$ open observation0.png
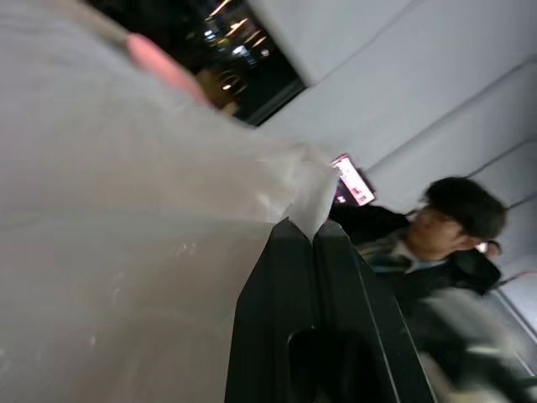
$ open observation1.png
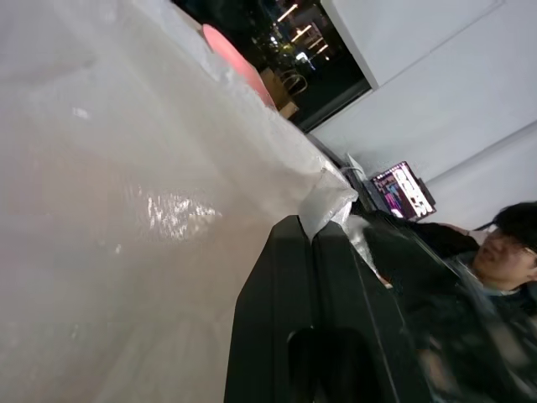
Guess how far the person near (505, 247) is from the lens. About 89.9cm
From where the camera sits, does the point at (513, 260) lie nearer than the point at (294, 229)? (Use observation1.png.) No
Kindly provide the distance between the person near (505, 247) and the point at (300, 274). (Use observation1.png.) About 106.0cm
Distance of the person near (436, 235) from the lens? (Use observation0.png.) About 86.7cm
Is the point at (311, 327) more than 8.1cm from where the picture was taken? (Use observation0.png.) No
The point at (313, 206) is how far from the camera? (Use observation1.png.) About 8.8cm
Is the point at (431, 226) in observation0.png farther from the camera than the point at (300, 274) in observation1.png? Yes
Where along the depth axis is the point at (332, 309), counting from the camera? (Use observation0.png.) About 6.1cm
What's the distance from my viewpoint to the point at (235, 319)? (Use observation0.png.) About 6.5cm
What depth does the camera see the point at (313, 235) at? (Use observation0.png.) About 8.1cm
